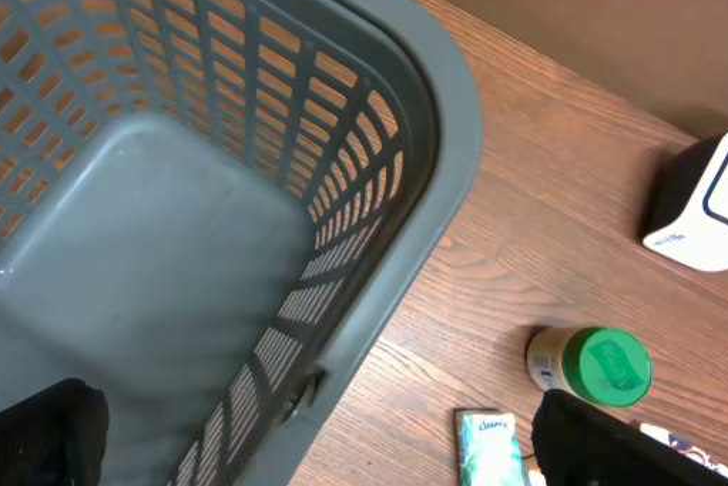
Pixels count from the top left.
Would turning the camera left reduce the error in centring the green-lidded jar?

no

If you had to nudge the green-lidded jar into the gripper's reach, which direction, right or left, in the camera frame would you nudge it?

left

